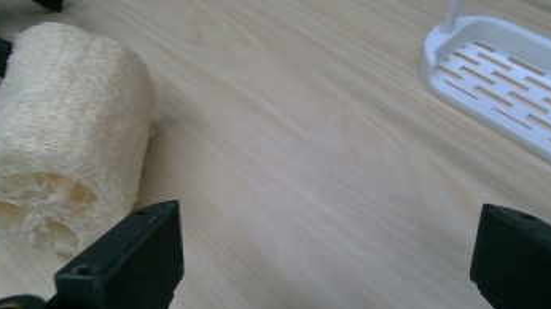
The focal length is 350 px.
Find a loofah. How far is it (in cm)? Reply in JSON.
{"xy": [54, 136], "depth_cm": 12.3}
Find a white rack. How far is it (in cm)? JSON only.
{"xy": [543, 78], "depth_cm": 19.9}
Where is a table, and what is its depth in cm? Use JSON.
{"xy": [314, 160], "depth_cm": 18.0}
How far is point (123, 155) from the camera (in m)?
0.141
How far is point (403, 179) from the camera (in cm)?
17.1
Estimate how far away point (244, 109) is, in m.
0.203
